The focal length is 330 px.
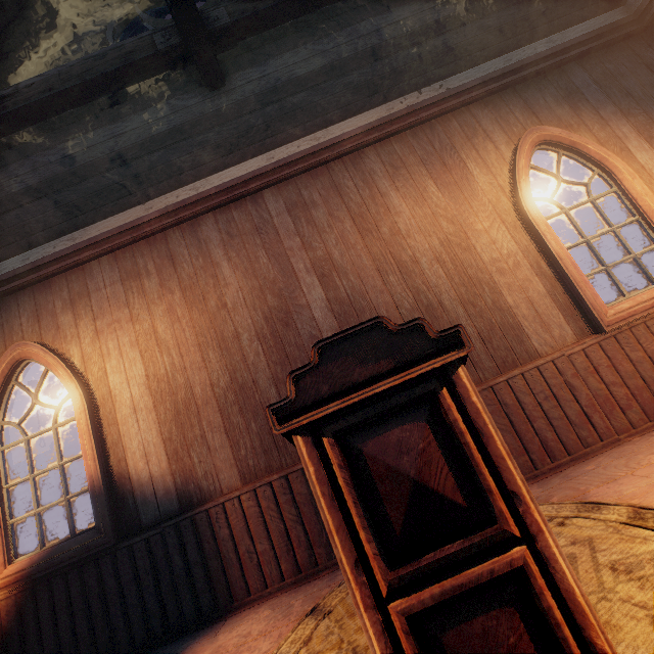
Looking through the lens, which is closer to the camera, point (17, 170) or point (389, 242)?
point (389, 242)

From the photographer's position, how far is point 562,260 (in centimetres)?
318

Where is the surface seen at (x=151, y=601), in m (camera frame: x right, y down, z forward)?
(-1.50, 2.35, 2.80)

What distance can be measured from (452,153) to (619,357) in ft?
8.68

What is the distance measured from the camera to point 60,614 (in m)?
2.83

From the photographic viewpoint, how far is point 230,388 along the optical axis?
10.6ft

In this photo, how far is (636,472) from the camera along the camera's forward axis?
220 centimetres

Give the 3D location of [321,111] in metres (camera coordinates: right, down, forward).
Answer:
(-0.07, -2.65, 4.03)

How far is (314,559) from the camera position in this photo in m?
2.77

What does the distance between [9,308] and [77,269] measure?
0.85 meters

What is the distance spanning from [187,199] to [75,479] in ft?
23.9

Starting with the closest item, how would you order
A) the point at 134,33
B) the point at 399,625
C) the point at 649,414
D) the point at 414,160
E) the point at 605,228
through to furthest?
the point at 399,625 → the point at 649,414 → the point at 414,160 → the point at 134,33 → the point at 605,228

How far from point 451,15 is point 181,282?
4815 millimetres

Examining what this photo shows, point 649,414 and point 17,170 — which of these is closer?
point 649,414

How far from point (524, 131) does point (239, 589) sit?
5.39 meters

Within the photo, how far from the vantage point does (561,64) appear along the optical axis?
150 inches

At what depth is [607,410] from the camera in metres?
2.86

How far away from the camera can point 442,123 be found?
379 centimetres

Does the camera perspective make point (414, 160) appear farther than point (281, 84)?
No

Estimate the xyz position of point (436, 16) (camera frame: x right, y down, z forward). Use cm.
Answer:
(143, -403, 425)

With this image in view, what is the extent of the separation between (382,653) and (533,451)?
2543 mm

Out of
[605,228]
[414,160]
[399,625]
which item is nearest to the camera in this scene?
[399,625]

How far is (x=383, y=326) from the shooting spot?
3.60 feet
